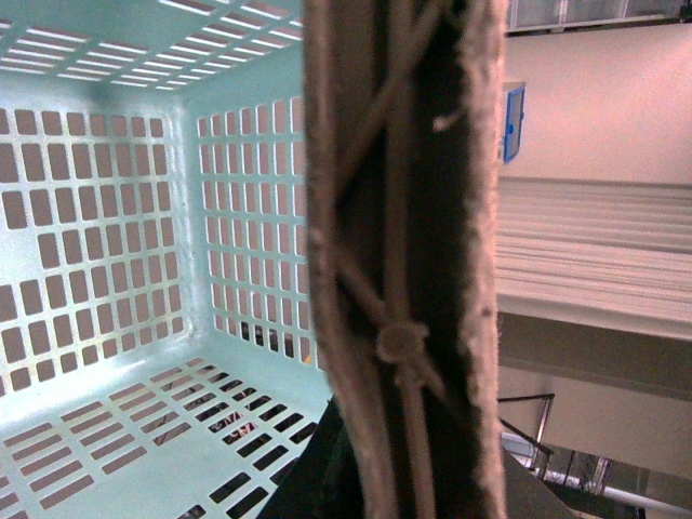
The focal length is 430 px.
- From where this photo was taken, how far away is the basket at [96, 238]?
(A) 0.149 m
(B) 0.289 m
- B
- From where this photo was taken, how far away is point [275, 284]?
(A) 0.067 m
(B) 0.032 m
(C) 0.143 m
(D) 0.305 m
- D
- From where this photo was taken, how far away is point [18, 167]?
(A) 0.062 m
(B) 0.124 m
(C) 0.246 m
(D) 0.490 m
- C
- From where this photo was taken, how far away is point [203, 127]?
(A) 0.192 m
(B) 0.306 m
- B
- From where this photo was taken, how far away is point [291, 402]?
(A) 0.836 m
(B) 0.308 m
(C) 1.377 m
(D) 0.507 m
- B
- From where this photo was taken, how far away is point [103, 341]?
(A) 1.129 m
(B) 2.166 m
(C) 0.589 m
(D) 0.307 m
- D
